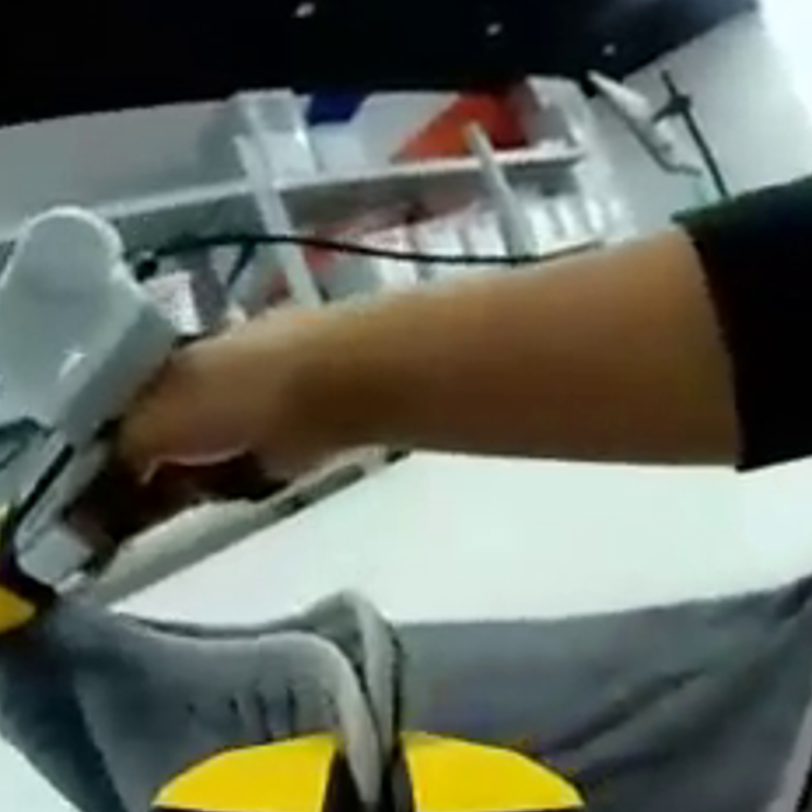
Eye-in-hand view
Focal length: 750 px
What's the 3D distance the grey towel at [705, 722] to the bare forearm at [589, 358]?
A) 5.7 inches B) 2.0 inches C) 4.0 inches D) 2.8 inches
-> A)
I'd like to know the width of the bare forearm at [589, 358].
A) 4.1 inches B) 6.3 inches C) 2.7 inches D) 1.8 inches
-> C)
